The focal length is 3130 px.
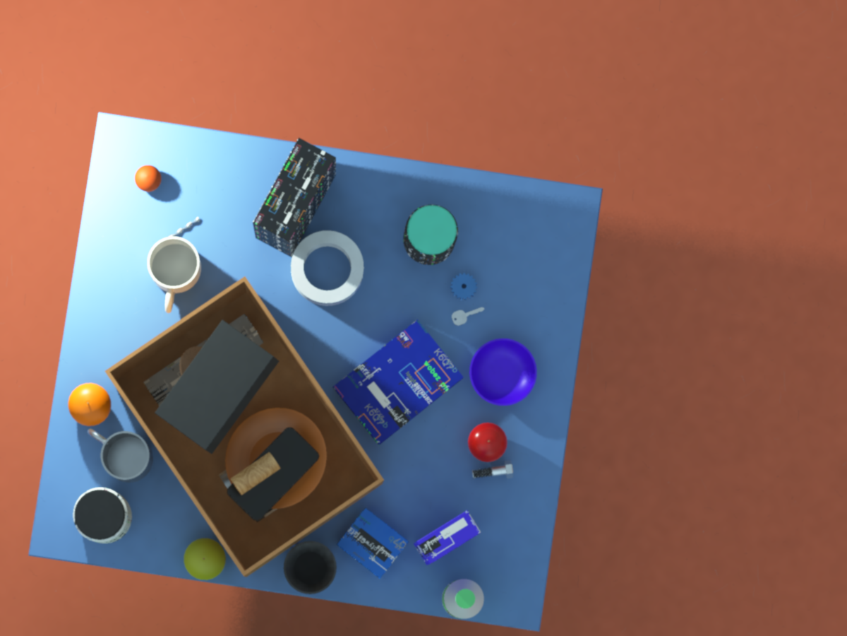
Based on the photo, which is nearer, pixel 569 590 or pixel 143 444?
pixel 143 444

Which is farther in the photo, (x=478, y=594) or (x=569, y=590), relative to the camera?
(x=569, y=590)

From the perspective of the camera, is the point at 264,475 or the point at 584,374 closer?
the point at 264,475

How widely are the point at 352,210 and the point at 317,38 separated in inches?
30.38

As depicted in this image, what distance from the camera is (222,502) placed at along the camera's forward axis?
4.965 metres

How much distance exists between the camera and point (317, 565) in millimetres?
4959

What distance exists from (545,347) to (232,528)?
0.576 meters

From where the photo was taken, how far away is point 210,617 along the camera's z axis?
5.605 metres

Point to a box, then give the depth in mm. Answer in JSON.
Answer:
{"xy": [447, 538], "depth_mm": 4781}

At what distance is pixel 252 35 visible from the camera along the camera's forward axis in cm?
570.3

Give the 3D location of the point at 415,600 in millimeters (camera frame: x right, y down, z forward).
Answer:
(-13, 447, 4963)

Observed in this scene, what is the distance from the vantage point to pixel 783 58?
18.802 ft

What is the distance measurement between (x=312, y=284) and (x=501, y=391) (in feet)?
1.138

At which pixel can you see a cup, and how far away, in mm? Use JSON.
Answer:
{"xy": [310, 567], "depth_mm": 4959}

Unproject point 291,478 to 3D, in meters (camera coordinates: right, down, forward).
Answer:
(-0.205, 0.249, 4.877)

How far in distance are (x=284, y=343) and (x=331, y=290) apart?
0.412 ft

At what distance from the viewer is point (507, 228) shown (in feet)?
16.476

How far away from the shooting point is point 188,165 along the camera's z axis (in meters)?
5.015

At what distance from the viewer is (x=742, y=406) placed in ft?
18.604
